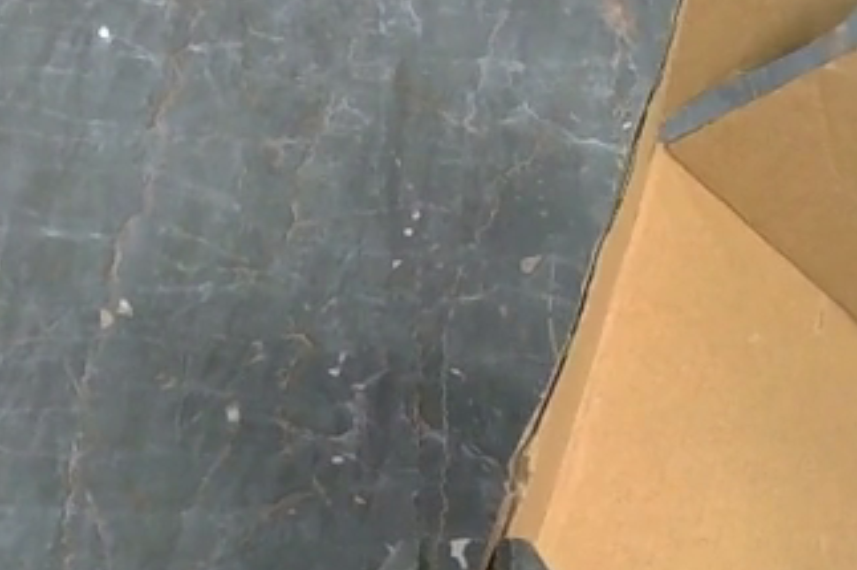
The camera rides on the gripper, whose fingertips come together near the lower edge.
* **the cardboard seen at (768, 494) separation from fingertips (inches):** 4.9
